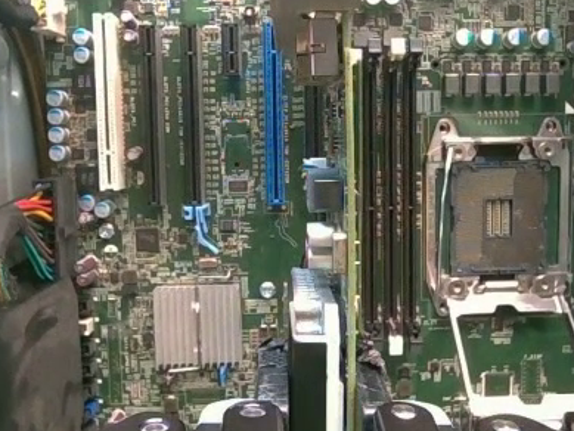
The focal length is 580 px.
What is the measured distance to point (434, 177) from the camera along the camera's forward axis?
0.299 meters

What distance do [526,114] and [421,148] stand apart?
5.7cm

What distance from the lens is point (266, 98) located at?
0.290 meters

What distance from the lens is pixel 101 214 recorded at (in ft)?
0.960

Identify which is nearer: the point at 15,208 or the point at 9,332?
the point at 9,332

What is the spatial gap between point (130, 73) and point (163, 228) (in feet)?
0.264

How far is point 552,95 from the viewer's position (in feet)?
0.971

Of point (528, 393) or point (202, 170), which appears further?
point (528, 393)

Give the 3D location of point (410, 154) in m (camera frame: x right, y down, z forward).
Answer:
(0.064, -0.032, 0.297)

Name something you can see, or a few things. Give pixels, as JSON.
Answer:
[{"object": "gpu", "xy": [319, 344]}]

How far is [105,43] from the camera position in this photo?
0.915ft

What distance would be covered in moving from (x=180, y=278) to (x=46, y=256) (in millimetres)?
67

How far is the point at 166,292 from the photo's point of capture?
302 millimetres

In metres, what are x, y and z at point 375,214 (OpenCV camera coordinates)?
(0.046, -0.001, 0.299)

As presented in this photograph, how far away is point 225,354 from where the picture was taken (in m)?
0.306

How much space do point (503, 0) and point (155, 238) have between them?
21.6 cm

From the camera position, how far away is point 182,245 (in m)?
0.302

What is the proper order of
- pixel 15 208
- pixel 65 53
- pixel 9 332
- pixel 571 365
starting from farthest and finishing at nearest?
1. pixel 571 365
2. pixel 65 53
3. pixel 15 208
4. pixel 9 332
